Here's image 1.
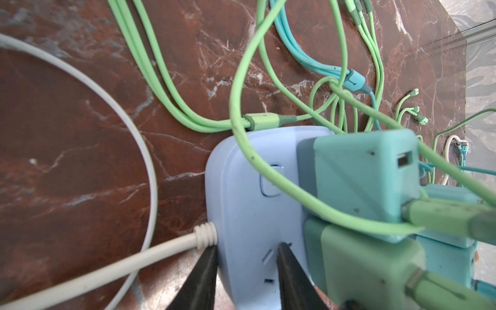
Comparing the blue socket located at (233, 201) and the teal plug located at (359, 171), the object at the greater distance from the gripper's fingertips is the teal plug.
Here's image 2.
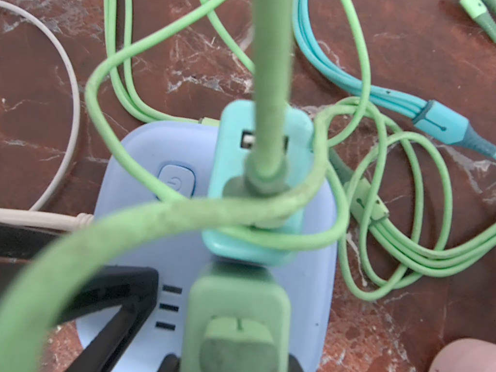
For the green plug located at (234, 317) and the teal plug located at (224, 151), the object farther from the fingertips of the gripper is the teal plug.
